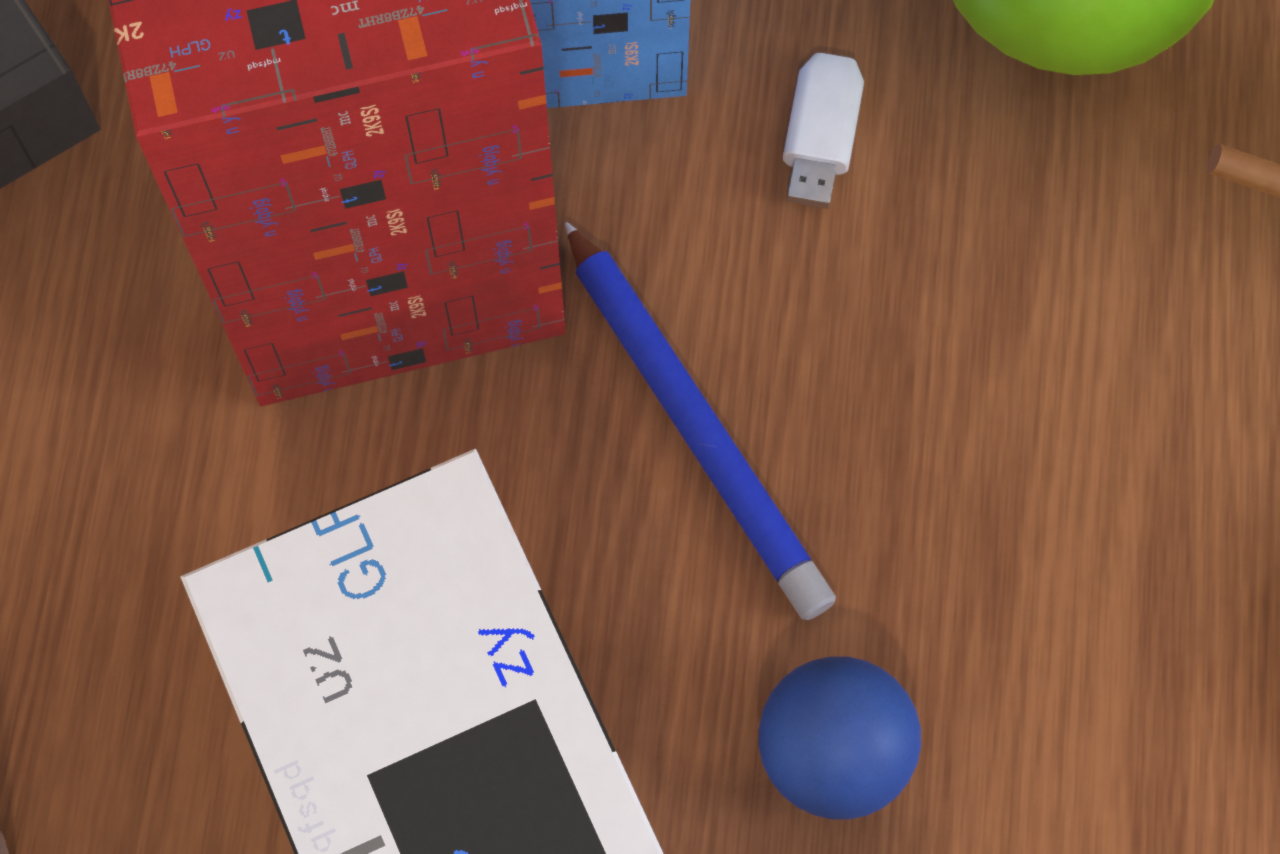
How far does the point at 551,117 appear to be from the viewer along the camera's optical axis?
26.11 inches

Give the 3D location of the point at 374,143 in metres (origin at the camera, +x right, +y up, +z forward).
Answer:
(-0.058, 0.062, 0.507)

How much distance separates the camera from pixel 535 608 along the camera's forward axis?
1.507 ft

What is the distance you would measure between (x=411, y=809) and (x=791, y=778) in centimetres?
14.9

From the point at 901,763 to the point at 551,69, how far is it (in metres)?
0.215

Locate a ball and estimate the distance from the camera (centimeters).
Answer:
[839, 737], 56.3 centimeters

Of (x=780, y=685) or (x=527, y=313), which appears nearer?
(x=780, y=685)

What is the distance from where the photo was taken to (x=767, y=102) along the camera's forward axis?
665 mm

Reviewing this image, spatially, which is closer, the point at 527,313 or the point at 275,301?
the point at 275,301

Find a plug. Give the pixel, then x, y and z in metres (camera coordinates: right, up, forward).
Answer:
[822,127], at (0.051, 0.084, 0.651)

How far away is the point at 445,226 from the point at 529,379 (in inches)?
3.54

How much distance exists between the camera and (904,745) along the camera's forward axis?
0.569 meters

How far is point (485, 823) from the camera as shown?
445 mm

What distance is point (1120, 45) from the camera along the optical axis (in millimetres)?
622

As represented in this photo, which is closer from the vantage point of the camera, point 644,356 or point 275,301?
point 275,301

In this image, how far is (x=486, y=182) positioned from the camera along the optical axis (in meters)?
0.539

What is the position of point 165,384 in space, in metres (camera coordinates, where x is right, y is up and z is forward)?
(-0.130, 0.012, 0.636)

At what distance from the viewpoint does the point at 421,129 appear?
50.6cm

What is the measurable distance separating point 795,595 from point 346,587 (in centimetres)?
17.7
